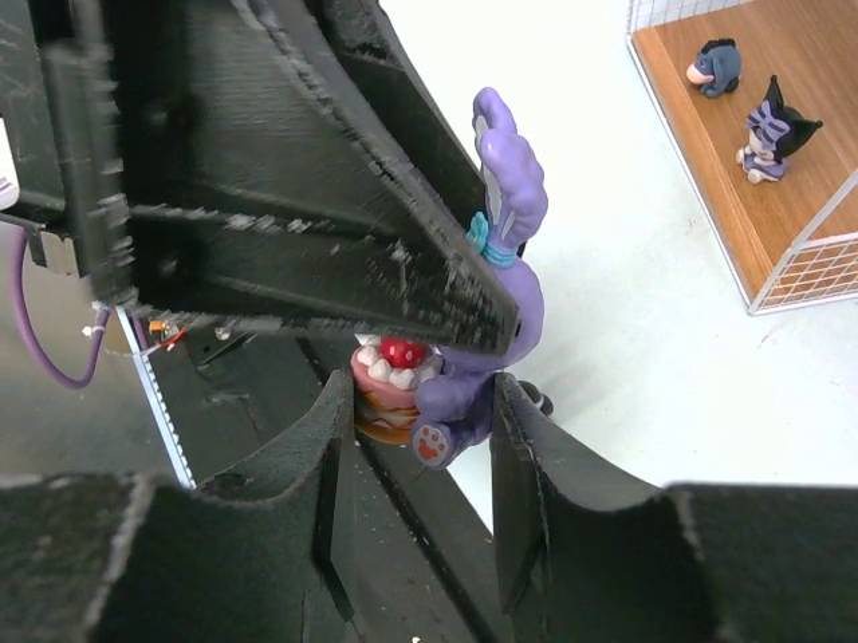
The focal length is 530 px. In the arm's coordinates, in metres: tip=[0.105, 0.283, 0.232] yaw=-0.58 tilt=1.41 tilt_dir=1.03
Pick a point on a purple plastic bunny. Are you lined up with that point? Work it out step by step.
Purple plastic bunny: at (453, 401)
Going straight down, the gripper lands at: (430, 384)
Gap right in the picture ≈ 0.009 m
Gap up in the picture ≈ -0.011 m
Picture right, in the arm's axes = (cos(yaw), sin(yaw)) = (cos(-0.58), sin(-0.58)) = (0.836, -0.548)
Picture up, in the arm's axes = (-sin(yaw), cos(yaw)) = (0.548, 0.836)
Move = gap right × picture right + gap up × picture up = 0.009 × (0.836, -0.548) + (-0.011) × (0.548, 0.836) = (0.001, -0.014) m
New position = tip + move = (0.105, 0.283) + (0.001, -0.014) = (0.106, 0.269) m
Length of the move = √(0.001² + (-0.014)²) = 0.014 m
Lined up (within 0.02 m)? 0.014 < 0.02, so yes
